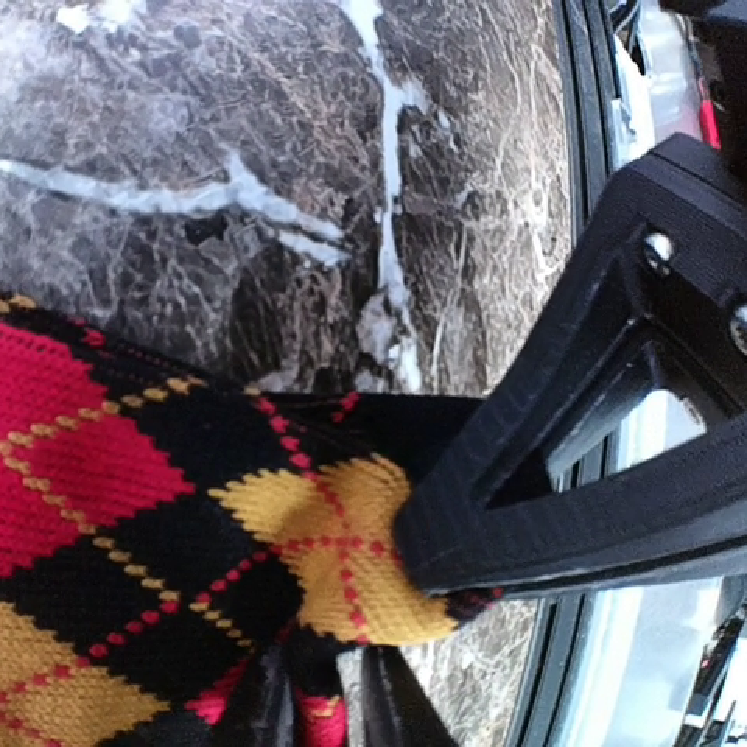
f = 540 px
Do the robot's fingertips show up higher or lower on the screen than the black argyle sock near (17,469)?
lower
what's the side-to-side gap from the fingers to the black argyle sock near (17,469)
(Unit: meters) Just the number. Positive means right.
-0.041
